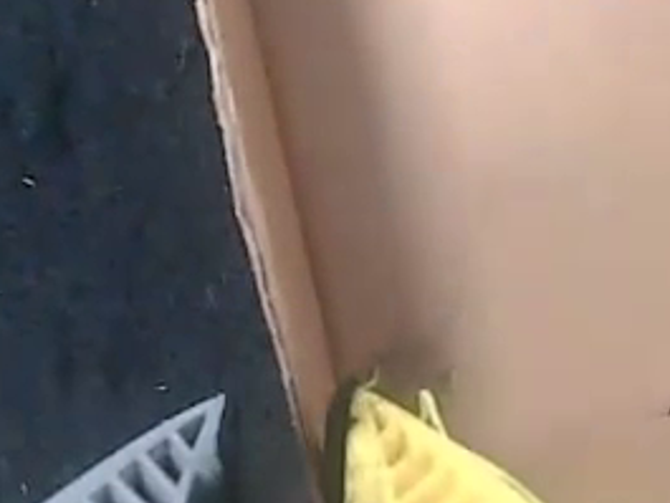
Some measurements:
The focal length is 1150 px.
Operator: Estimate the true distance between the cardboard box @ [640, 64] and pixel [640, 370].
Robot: My estimate is 0.048 m.
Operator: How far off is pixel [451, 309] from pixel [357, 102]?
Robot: It comes to 0.036 m.
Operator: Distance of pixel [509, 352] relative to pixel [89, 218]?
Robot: My estimate is 0.069 m.
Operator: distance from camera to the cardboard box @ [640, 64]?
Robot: That's 0.180 m.
